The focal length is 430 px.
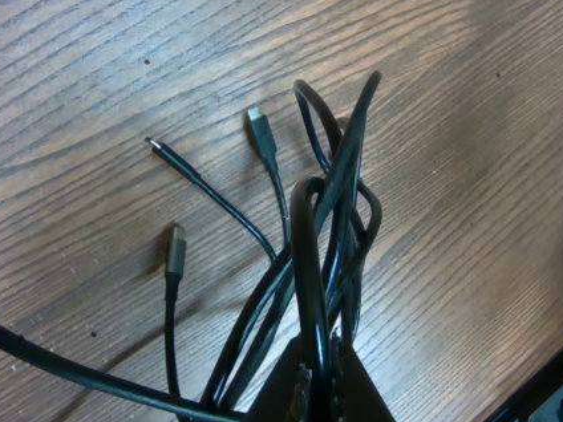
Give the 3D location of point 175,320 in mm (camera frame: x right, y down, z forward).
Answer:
(-65, 68, 277)

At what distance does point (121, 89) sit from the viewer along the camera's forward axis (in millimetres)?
246

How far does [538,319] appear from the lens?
36.5cm

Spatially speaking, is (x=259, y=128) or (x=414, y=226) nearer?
(x=259, y=128)

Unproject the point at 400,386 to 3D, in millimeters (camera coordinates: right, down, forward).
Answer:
(94, 139, 334)

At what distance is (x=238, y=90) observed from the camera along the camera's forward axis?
0.263 metres

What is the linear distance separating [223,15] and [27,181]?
5.54 inches

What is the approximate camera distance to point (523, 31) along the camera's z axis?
1.016 feet

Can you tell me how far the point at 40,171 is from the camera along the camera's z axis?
0.243m

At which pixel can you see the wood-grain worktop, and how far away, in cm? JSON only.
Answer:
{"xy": [538, 126], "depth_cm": 32.9}

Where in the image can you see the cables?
(328, 255)

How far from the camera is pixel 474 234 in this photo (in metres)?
0.329

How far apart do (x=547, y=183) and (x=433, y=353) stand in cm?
17.2

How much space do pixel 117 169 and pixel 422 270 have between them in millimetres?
222

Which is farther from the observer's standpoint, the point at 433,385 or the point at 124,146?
the point at 433,385

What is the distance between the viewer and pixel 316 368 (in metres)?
0.080

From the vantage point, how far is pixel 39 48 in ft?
0.764

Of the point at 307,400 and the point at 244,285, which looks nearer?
the point at 307,400

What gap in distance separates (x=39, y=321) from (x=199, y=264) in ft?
0.301
